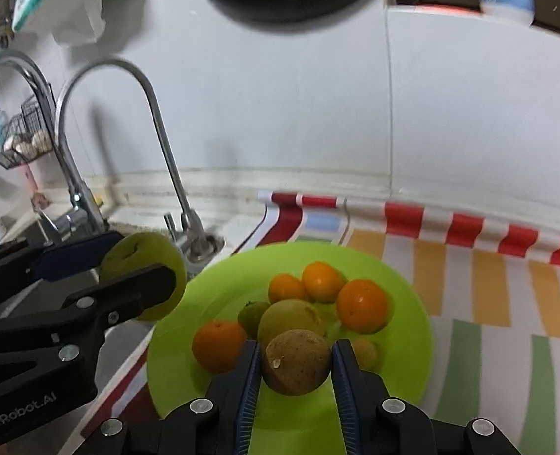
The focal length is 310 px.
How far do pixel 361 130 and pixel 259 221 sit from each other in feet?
0.57

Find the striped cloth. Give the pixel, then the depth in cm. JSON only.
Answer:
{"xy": [539, 347], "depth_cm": 16.9}

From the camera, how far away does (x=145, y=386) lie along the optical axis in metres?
0.20

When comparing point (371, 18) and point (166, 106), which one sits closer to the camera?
point (371, 18)

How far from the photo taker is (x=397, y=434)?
5.7 centimetres

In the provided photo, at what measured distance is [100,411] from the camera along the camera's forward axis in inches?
7.40

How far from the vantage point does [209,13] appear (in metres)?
0.29

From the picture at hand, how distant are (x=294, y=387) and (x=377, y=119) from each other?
0.897ft

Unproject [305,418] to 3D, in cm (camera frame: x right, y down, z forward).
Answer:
(1.5, 12.0, 16.5)

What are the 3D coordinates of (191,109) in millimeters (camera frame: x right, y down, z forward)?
(-121, -164, 384)

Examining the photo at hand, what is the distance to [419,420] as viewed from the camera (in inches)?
2.36

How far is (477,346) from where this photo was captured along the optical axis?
18.9 centimetres

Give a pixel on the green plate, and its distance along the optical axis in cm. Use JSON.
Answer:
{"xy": [411, 322], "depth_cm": 20.5}

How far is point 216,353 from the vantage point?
0.630ft

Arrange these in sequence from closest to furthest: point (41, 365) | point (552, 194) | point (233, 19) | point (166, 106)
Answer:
point (41, 365)
point (552, 194)
point (233, 19)
point (166, 106)

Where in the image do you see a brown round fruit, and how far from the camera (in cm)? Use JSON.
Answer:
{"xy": [297, 363], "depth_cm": 10.6}

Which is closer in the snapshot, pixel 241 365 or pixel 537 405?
pixel 241 365

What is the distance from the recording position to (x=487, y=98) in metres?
0.22

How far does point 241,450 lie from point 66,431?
0.24 metres

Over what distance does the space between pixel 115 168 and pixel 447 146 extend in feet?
1.82
